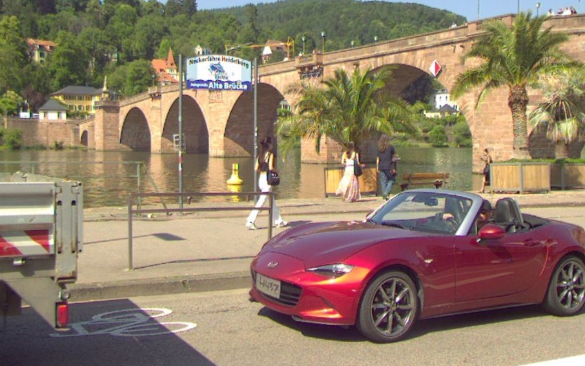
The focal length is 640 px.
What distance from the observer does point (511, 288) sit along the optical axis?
20.8 feet

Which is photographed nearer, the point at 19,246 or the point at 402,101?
the point at 19,246

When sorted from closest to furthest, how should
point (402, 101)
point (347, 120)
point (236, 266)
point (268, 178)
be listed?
point (236, 266), point (268, 178), point (347, 120), point (402, 101)

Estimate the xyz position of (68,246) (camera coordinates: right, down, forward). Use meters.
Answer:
(-1.32, 0.36, 3.64)

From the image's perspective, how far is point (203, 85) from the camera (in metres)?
13.2

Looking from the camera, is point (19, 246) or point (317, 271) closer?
point (19, 246)

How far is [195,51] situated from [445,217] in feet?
26.7

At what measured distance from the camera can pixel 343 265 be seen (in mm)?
5544

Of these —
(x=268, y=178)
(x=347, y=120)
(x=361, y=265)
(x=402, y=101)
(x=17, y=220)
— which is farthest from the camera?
(x=402, y=101)

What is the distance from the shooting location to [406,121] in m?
20.9

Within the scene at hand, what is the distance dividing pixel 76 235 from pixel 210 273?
13.3 ft

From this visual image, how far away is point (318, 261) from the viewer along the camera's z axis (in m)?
5.52

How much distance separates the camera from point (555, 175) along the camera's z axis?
85.5 ft

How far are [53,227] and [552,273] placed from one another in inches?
200

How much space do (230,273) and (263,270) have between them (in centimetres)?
180

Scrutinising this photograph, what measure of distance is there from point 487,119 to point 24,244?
54717mm

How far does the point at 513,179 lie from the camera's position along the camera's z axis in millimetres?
21309

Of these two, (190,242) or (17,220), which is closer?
(17,220)

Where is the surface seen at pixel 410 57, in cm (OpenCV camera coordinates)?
(1147, -1180, 6331)

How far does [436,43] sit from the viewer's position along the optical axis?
60366 mm

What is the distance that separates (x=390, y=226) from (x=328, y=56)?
2747 inches

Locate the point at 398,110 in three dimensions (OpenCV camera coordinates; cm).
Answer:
(328, -219, 2035)

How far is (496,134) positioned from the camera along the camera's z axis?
54.5 meters
